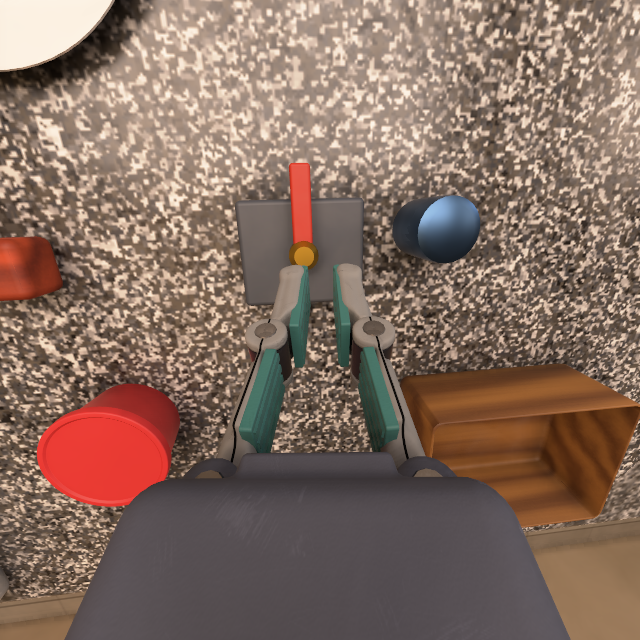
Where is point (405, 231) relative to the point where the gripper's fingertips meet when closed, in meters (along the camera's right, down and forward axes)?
(0.077, -0.072, 0.128)

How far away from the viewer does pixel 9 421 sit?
32.4cm

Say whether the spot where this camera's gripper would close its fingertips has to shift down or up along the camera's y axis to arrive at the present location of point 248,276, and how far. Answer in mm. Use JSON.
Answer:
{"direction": "up", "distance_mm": 34}

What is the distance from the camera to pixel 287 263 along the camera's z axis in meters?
0.284

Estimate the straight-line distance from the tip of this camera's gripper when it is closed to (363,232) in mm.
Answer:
183

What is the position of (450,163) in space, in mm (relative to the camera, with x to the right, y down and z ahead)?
(126, -151, 282)

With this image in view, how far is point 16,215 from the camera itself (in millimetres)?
259

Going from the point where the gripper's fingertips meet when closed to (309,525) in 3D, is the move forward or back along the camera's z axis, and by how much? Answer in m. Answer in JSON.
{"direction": "back", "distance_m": 0.089}

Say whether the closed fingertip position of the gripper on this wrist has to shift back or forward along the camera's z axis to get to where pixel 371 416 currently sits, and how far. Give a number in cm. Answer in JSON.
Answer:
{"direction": "back", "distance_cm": 4.7}

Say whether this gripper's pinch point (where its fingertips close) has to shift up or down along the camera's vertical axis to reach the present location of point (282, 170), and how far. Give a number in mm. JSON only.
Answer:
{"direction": "up", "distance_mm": 130}

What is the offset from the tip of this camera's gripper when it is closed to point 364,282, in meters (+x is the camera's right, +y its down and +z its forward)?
(0.047, -0.032, 0.176)

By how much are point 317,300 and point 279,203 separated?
0.098 meters

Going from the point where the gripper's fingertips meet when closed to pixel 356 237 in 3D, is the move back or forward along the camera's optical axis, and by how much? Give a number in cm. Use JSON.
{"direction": "forward", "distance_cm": 14.6}

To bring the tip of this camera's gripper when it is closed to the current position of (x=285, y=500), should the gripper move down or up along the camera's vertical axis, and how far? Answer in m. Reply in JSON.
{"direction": "down", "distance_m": 0.039}

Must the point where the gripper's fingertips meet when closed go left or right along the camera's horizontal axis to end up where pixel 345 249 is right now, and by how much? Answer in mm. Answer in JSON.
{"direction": "right", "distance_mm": 24}

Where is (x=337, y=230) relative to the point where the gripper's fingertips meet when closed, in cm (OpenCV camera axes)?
(1.6, -7.7, 14.2)

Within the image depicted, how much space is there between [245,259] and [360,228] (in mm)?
114

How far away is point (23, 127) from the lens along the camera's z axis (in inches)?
9.42

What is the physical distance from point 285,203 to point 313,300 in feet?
0.313

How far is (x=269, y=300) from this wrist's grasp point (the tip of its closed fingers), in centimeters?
16.6
